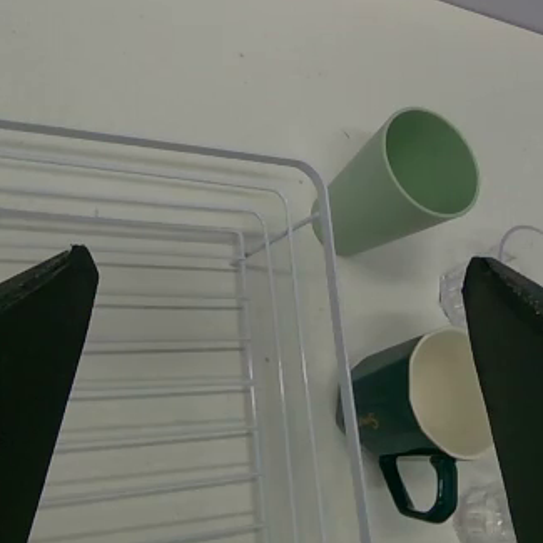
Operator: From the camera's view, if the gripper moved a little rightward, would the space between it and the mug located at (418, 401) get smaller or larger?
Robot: Smaller.
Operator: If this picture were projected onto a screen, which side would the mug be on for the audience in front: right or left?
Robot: Right.
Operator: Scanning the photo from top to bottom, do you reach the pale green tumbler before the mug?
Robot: Yes.
